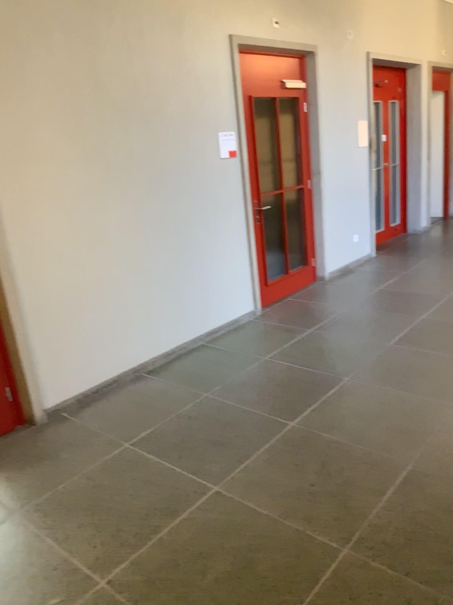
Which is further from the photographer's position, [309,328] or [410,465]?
[309,328]

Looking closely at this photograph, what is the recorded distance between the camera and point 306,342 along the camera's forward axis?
4031 mm

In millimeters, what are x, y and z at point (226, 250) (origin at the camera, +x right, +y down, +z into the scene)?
(10, -405, 4465)

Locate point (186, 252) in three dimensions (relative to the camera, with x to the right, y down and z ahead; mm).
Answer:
(-320, -352, 4094)

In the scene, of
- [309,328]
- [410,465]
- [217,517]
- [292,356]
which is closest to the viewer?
[217,517]

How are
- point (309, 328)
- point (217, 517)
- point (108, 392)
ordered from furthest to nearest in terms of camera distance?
point (309, 328) → point (108, 392) → point (217, 517)

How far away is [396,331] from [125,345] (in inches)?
85.3

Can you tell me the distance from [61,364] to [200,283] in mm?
1394

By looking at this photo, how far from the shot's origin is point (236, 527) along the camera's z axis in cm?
215

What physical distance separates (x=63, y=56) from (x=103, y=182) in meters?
0.79

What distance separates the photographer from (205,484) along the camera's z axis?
8.05ft

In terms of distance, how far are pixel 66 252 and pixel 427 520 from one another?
8.28ft

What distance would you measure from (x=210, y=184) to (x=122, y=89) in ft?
3.58

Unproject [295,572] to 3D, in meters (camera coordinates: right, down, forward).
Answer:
(0.26, 1.04, 1.89)

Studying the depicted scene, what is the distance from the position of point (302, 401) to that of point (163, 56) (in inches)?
104

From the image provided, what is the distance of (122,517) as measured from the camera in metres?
2.28

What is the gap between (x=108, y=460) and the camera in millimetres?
2713

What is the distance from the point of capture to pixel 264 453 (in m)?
2.64

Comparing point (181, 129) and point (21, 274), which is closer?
point (21, 274)

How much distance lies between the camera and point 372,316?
4418 millimetres

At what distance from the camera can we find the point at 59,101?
10.2 ft

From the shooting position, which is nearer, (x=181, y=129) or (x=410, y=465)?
(x=410, y=465)

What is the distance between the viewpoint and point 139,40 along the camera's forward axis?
3.50 metres
